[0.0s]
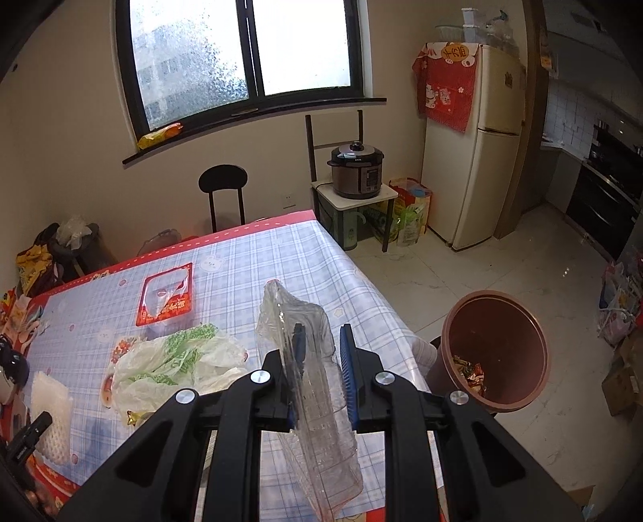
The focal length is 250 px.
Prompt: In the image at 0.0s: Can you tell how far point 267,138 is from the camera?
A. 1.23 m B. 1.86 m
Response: A.

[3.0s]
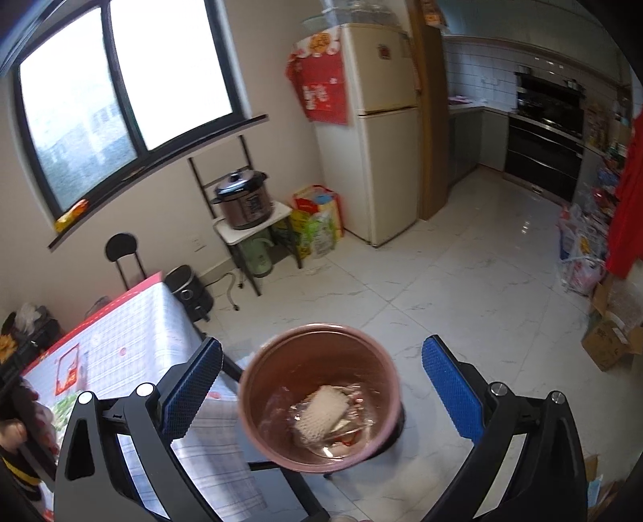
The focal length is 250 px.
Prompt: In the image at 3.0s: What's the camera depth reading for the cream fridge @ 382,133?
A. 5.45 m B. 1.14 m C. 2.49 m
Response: B.

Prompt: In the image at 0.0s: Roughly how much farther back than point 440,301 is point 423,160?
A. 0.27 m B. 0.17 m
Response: A.

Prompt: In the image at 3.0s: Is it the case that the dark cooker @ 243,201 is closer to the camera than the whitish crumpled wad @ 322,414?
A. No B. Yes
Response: A.

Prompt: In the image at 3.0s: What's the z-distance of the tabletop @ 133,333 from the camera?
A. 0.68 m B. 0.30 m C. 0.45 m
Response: C.

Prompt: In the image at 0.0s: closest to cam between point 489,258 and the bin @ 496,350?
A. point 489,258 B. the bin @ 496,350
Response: B.

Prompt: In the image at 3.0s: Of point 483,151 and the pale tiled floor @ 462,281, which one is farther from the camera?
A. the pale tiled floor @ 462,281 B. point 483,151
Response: B.

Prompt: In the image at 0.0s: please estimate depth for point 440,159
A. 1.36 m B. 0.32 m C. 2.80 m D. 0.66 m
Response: A.

